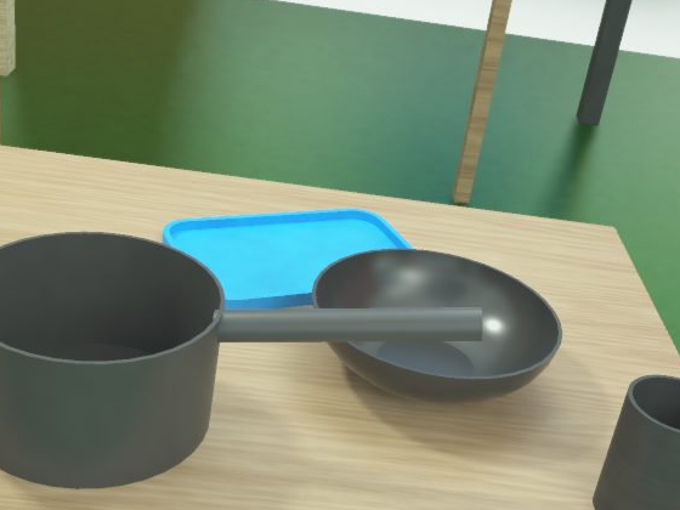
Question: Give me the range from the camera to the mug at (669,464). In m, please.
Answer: Approximately 0.649 m

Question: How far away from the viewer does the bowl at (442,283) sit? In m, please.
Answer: Approximately 0.894 m

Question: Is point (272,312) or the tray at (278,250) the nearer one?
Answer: Point (272,312)

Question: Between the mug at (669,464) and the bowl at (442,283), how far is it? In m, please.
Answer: Approximately 0.292 m

